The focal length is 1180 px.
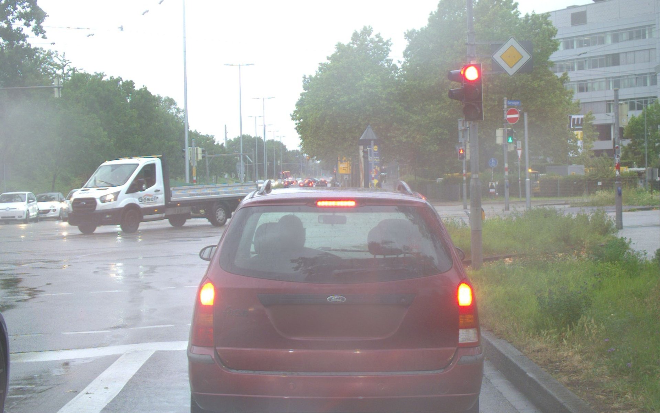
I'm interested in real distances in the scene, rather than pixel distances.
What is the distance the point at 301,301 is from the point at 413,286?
59cm

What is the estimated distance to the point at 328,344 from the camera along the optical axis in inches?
240

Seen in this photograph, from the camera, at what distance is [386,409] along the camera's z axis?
6072mm

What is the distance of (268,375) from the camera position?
610cm

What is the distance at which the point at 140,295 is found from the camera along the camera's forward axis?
6.13 m

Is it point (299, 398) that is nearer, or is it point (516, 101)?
point (299, 398)

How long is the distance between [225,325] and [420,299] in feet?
3.35

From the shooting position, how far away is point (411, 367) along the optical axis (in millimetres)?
6081

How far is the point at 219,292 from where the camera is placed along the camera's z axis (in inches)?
243

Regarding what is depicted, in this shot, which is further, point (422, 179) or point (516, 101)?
point (516, 101)

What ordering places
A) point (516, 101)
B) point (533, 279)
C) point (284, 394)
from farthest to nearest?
1. point (516, 101)
2. point (533, 279)
3. point (284, 394)

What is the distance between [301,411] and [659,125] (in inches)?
109

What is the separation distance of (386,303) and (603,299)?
19.9 feet

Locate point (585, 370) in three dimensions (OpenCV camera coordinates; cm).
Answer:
(190, 123, 868)

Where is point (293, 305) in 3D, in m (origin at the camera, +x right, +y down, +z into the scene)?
(-0.18, 0.53, 6.07)

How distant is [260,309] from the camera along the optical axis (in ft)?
20.1

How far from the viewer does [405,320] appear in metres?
6.12

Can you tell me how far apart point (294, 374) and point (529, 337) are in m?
4.36

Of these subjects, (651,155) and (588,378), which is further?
(588,378)

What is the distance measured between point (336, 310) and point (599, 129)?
2181 mm

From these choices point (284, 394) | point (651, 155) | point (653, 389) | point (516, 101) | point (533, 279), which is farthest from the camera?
point (516, 101)

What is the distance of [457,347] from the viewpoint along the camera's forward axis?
6.10 meters

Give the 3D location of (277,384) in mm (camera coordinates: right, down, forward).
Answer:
(-256, 926, 6038)
